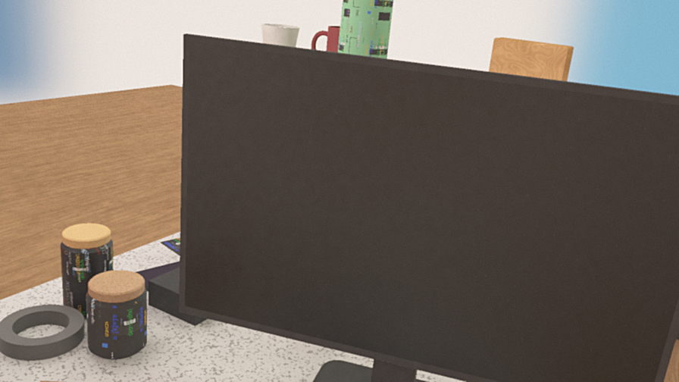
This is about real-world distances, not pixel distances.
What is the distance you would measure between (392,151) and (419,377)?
37.4 centimetres

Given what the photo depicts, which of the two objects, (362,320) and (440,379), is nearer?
(362,320)

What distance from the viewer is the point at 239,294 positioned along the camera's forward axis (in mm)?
848

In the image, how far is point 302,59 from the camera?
2.407 ft

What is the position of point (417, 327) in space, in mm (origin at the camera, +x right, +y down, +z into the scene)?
(96, 166, 786)

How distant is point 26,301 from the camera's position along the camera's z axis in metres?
1.03

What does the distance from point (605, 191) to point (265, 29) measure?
759mm

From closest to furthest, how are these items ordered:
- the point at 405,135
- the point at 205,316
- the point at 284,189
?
the point at 405,135
the point at 284,189
the point at 205,316

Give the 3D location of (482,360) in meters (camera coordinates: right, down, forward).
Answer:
(0.172, 0.204, 0.774)

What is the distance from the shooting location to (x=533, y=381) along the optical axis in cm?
76.3

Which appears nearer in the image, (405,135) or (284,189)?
(405,135)

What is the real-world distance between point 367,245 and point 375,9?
0.48 m

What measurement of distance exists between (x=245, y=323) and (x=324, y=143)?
276 millimetres

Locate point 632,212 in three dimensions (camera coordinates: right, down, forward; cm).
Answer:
(30.9, 2.3, 67.8)

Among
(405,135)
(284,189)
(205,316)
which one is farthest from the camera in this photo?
(205,316)

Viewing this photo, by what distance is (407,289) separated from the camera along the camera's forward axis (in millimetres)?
776

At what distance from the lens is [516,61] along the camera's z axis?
2118mm

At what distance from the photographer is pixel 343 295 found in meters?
0.80

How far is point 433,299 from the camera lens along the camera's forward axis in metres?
0.77

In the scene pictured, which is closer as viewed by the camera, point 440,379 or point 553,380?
point 553,380

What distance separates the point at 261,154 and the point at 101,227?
1.194ft

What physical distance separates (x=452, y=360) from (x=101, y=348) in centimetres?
47.9

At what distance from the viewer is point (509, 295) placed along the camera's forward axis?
2.434 feet
